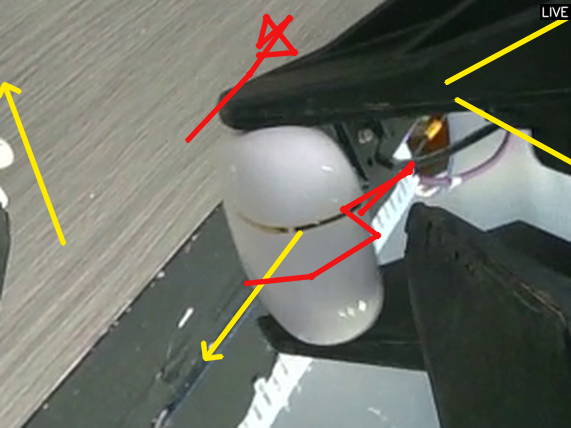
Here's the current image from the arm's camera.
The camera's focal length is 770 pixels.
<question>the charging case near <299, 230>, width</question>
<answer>2.6 centimetres</answer>
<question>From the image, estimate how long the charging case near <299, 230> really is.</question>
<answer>4.4 centimetres</answer>
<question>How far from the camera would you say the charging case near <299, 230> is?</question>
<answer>14.1 centimetres</answer>
